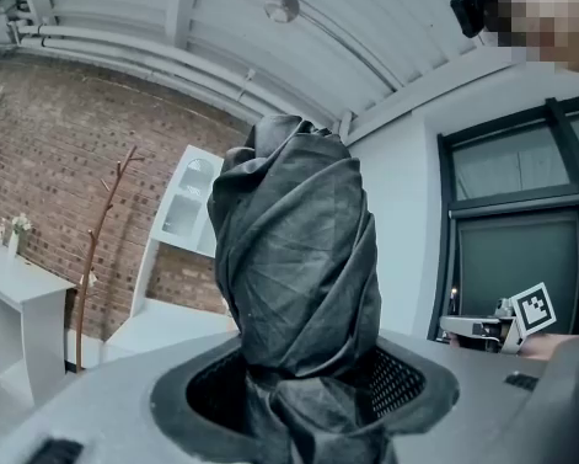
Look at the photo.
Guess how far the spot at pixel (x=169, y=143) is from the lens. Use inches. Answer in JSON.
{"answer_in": 53.1}
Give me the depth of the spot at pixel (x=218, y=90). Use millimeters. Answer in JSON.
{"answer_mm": 1312}
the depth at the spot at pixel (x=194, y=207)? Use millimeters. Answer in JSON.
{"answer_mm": 1132}
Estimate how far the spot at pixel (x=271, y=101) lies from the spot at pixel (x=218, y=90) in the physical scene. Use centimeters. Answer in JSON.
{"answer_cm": 46.5}
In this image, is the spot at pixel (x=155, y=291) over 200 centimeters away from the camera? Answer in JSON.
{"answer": false}
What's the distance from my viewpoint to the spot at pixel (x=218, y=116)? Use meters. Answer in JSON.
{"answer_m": 1.562}
